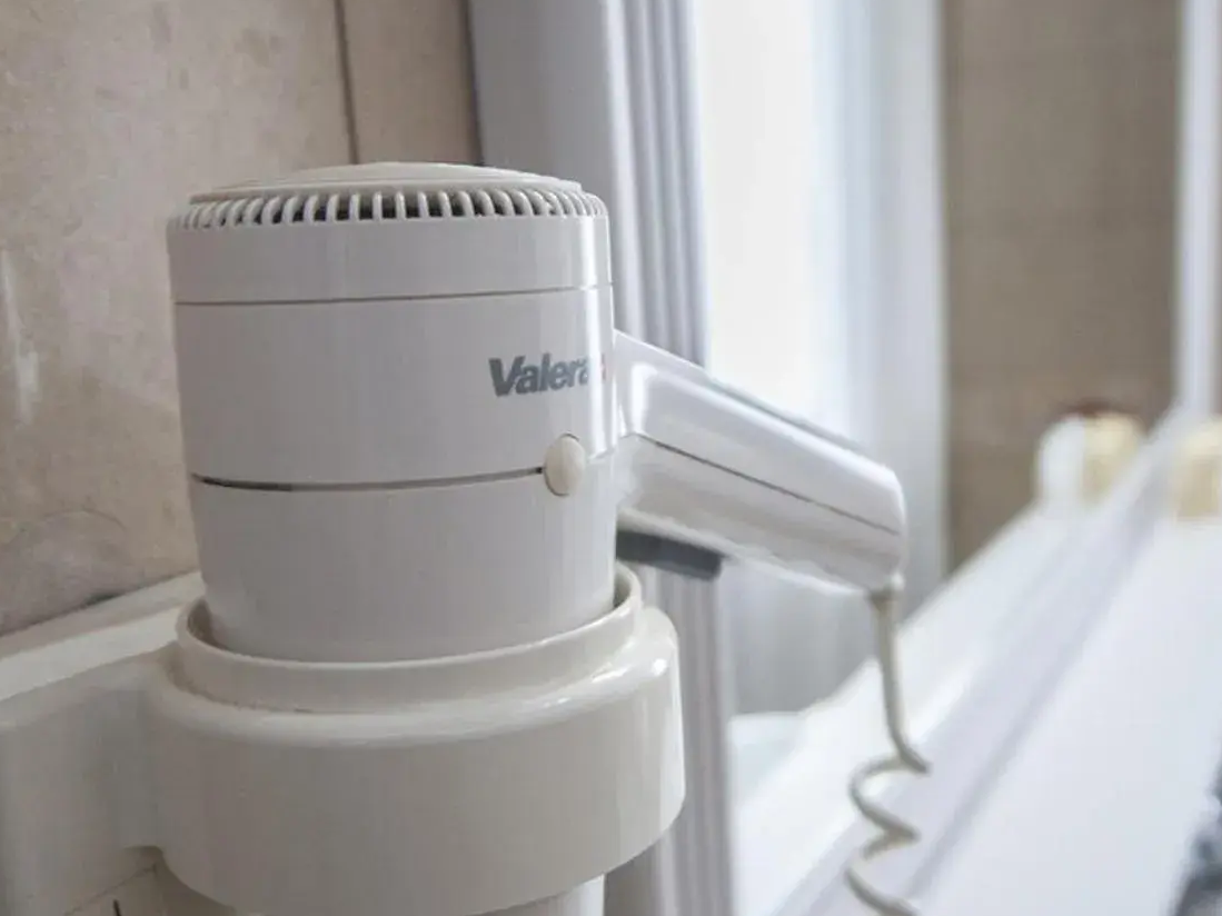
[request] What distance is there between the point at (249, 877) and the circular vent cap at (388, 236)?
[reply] approximately 12.5 cm
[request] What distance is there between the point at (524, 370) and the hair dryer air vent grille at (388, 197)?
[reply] approximately 4.0 cm
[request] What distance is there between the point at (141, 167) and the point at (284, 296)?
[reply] approximately 10.4 cm
